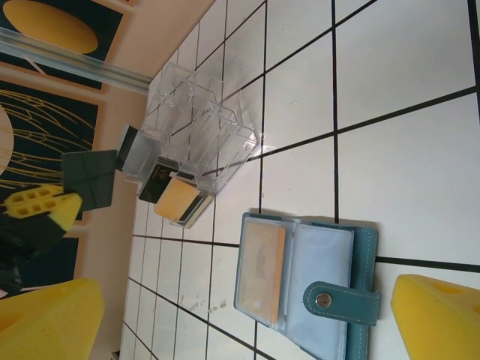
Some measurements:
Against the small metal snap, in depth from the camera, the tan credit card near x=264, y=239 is farther.
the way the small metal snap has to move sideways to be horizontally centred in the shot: left.
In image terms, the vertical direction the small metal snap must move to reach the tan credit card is up.
